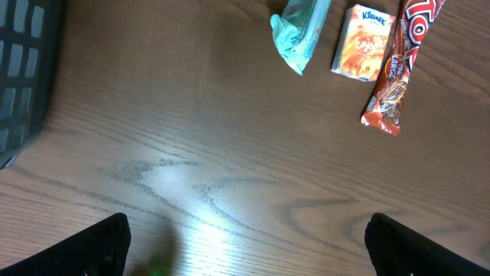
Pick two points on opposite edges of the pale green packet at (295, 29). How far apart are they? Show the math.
Actual size: about 5.6 cm
Opposite edges: (270, 21), (318, 38)
Apparent size = sqrt((318 - 270)^2 + (38 - 21)^2) = 51 px
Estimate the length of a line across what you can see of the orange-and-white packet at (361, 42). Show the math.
Actual size: about 5.2 cm
Opposite edges: (341, 37), (384, 49)
Apparent size = sqrt((384 - 341)^2 + (49 - 37)^2) = 45 px
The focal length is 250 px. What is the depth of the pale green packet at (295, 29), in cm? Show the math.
Distance from the camera = focal length * actual size / apparent size = 250 * 5.6 / 51 = 27.5 cm
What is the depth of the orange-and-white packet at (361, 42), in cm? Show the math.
Distance from the camera = focal length * actual size / apparent size = 250 * 5.2 / 45 = 28.9 cm
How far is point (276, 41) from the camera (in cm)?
27.3
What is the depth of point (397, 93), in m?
0.305
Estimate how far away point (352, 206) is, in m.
0.348
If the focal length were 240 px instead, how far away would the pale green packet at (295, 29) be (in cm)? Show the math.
Distance from the camera = focal length * actual size / apparent size = 240 * 5.6 / 51 = 26.4 cm
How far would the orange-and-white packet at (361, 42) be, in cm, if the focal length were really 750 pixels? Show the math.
Distance from the camera = focal length * actual size / apparent size = 750 * 5.2 / 45 = 86.7 cm
